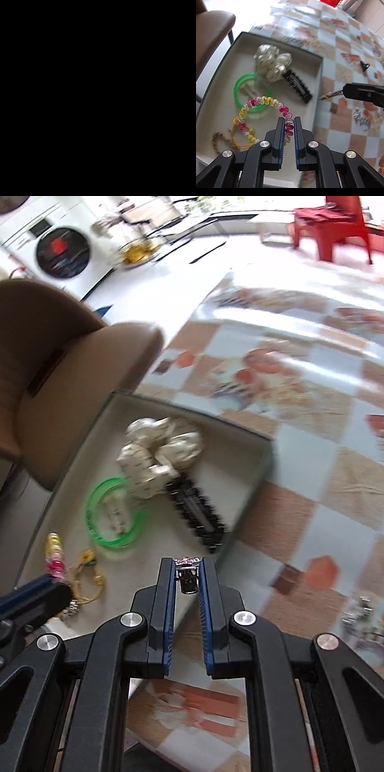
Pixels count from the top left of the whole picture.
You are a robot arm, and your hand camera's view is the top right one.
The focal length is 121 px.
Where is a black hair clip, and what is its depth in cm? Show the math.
Location: (298, 85)
Edge pixels: (286, 71), (310, 100)
Size in the image = sqrt((310 - 286)^2 + (100 - 71)^2) = 38 px
Physical size ≈ 8.0 cm
Depth = focal length * physical size / size in the image = 121 * 8.0 / 38 = 25.5 cm
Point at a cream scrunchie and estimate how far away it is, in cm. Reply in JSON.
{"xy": [271, 65], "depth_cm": 21.9}
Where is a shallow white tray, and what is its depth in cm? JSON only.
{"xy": [241, 41], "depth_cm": 25.9}
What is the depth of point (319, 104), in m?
0.271
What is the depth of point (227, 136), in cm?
19.5
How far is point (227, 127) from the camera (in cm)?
20.2
